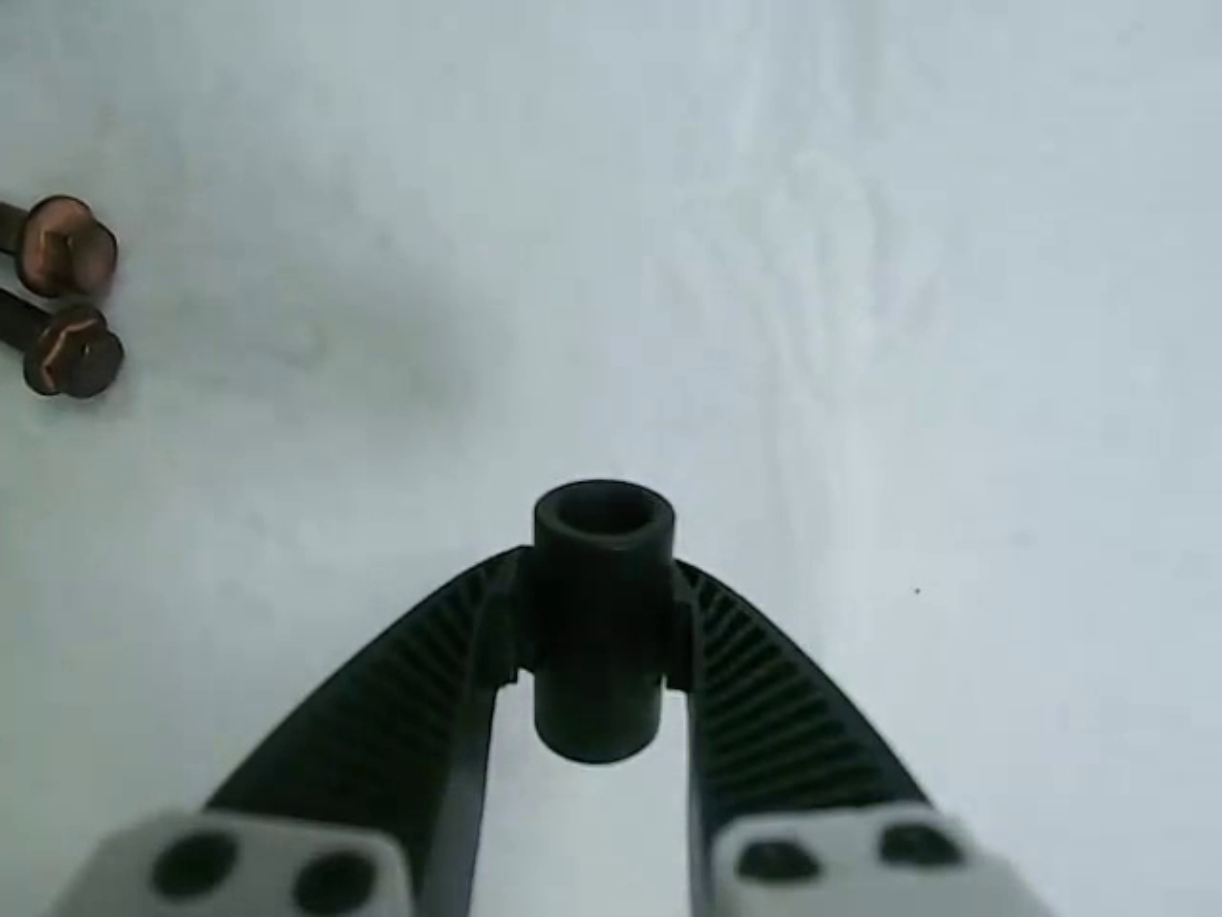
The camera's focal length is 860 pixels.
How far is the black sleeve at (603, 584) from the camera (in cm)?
13.1
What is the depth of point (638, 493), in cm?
12.6
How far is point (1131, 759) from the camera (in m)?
0.206
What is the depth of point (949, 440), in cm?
18.8
